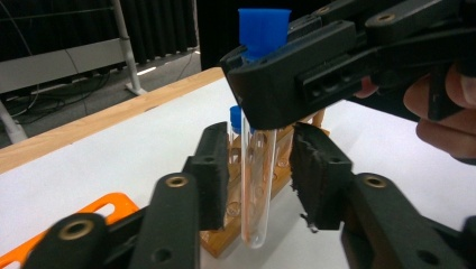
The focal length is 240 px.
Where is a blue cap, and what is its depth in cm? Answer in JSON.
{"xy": [263, 21], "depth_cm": 7.5}
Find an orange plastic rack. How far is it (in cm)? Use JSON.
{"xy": [116, 198], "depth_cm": 21.4}
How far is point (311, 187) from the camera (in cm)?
8.1
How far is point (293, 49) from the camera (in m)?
0.072
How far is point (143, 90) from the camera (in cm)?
178.6
